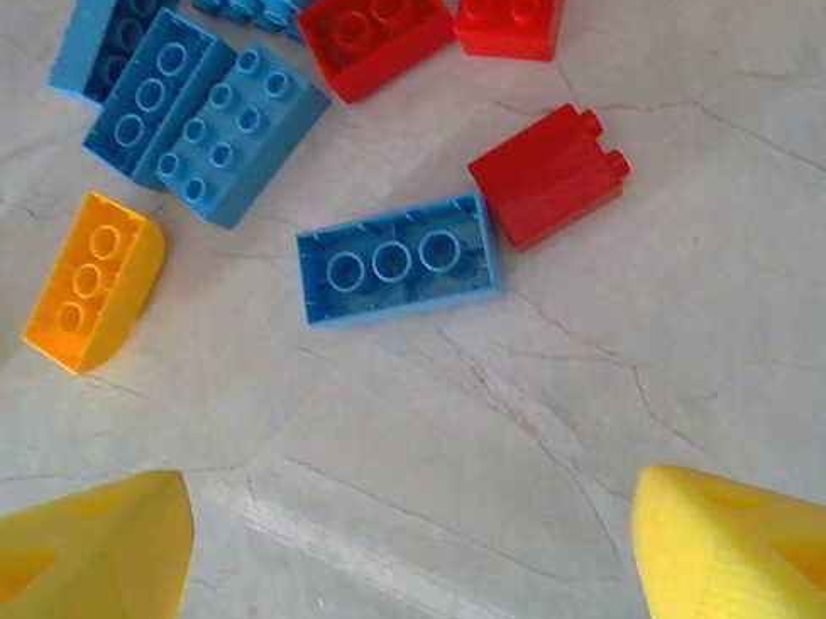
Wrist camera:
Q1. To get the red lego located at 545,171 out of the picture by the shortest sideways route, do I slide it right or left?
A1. right

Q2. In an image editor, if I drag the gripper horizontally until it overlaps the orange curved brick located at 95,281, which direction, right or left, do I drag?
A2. left

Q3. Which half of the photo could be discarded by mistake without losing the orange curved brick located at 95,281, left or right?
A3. right

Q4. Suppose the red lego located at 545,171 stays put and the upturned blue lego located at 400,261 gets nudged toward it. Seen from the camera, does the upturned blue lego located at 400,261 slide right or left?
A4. right

